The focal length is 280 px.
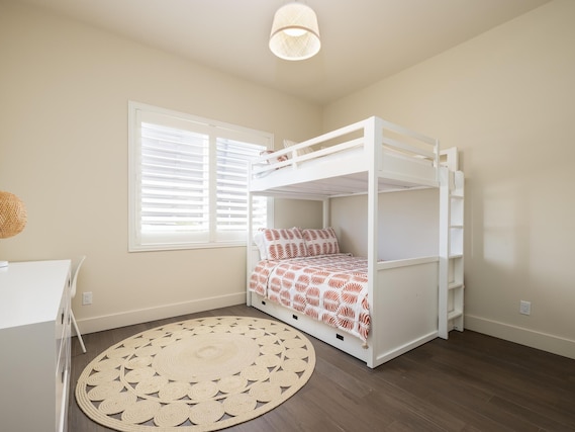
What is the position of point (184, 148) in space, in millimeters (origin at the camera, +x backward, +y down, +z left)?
(-2974, -712, 1084)

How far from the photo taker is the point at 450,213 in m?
2.54

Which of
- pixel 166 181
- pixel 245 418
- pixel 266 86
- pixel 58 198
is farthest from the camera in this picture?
pixel 266 86

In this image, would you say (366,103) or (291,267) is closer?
(291,267)

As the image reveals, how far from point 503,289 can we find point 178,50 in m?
3.78

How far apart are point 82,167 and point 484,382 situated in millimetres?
3396

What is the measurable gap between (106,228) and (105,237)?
0.08 m

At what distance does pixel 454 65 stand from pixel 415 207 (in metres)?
1.44

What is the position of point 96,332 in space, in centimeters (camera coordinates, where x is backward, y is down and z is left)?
(-247, 101, 167)

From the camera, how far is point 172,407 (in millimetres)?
1490

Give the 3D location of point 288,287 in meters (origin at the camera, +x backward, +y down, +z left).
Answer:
(-2.59, 0.66, -0.01)

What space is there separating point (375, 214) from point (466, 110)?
1638mm

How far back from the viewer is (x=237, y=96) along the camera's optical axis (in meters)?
3.35

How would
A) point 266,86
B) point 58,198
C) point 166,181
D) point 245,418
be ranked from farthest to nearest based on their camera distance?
point 266,86
point 166,181
point 58,198
point 245,418

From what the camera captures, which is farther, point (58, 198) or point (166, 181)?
point (166, 181)

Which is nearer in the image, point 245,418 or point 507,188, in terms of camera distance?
point 245,418

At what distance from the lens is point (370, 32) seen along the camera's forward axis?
2574 millimetres

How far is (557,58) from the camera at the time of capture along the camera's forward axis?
2.20 metres

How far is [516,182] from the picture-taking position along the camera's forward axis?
2391 millimetres

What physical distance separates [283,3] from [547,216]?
8.75ft

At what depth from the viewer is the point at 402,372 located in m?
1.86

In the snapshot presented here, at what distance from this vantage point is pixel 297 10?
6.08 ft

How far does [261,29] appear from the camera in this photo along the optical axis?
8.36ft
